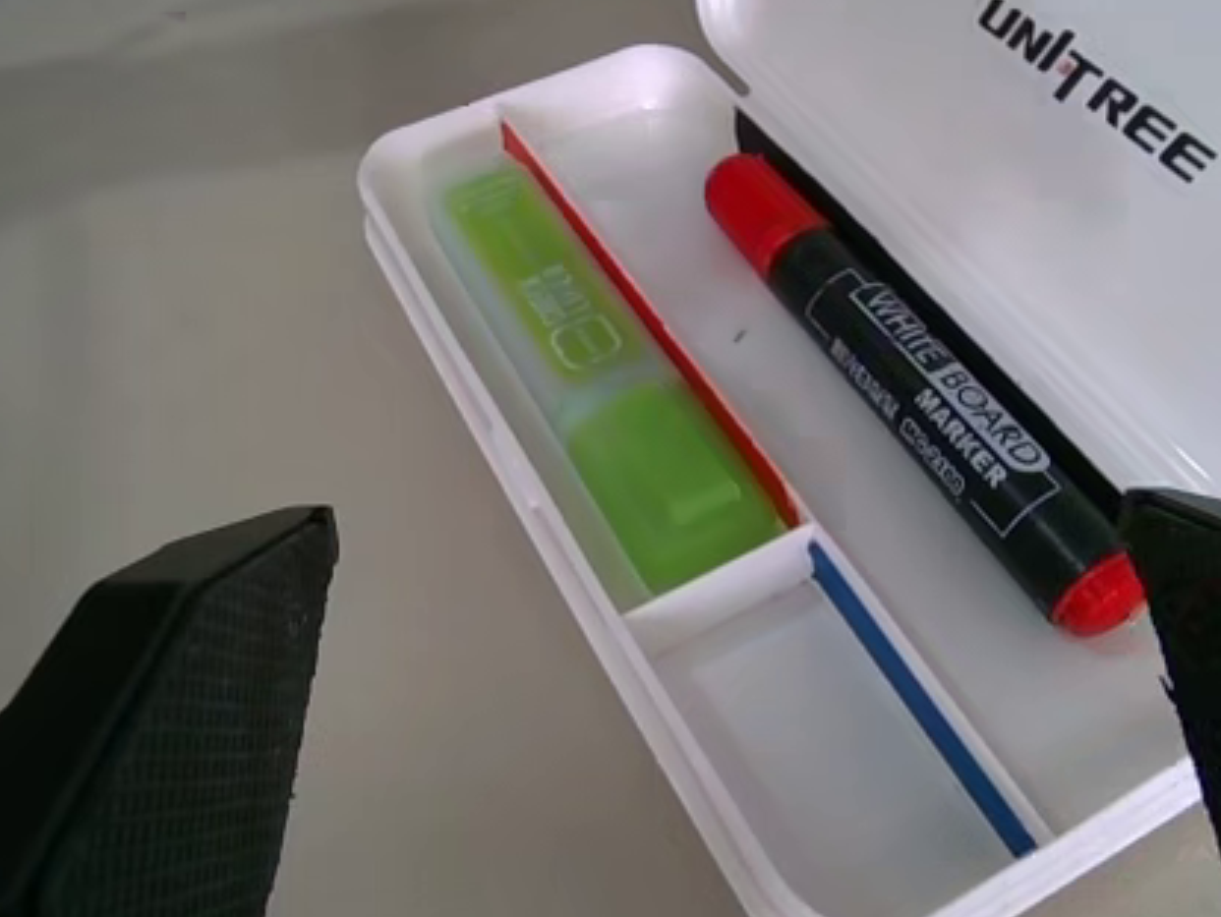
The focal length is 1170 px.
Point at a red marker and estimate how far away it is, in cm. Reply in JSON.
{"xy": [927, 384], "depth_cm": 21.2}
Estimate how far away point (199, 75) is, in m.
0.314
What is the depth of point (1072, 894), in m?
0.174
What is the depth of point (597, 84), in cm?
28.1
